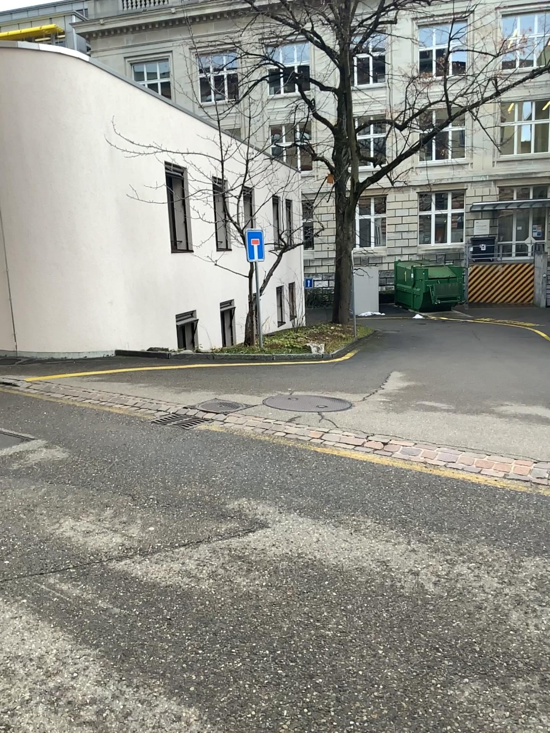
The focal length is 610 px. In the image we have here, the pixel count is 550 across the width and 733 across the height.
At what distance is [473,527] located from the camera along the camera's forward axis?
3494 millimetres

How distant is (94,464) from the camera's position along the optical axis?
4.47m

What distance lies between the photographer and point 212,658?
2.36 metres

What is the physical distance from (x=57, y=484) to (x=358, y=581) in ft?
7.19

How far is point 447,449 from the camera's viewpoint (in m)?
4.83

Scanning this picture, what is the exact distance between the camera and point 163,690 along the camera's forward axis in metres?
2.20

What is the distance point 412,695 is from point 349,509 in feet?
5.19

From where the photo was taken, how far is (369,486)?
13.5 ft

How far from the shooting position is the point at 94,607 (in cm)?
270

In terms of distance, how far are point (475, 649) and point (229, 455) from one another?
2625mm

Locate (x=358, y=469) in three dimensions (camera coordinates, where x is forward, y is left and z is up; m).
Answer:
(4.43, -0.61, -0.81)

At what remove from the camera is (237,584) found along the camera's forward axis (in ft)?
9.49

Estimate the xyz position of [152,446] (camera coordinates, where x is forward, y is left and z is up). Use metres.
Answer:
(4.92, 0.98, -0.71)

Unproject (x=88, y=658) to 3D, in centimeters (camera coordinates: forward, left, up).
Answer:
(236, 72, -116)

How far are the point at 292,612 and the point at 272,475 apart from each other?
1686 mm

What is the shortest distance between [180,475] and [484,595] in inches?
87.6

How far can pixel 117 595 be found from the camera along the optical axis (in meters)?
2.79
